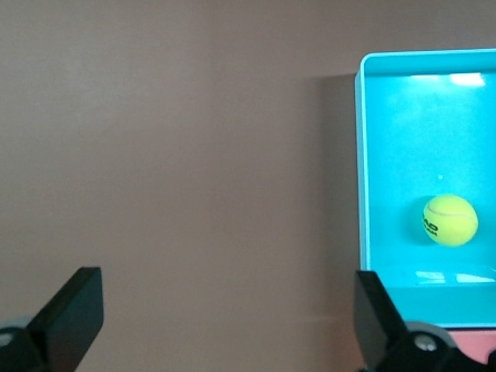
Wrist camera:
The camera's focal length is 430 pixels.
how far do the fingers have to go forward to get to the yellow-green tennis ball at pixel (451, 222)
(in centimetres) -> 34.9
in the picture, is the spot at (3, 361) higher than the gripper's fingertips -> no
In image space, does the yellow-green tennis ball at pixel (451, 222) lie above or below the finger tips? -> above
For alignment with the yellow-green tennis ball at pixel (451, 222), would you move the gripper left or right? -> right
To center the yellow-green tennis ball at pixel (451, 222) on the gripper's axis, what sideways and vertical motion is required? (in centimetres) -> 24.9 right / 10.3 down
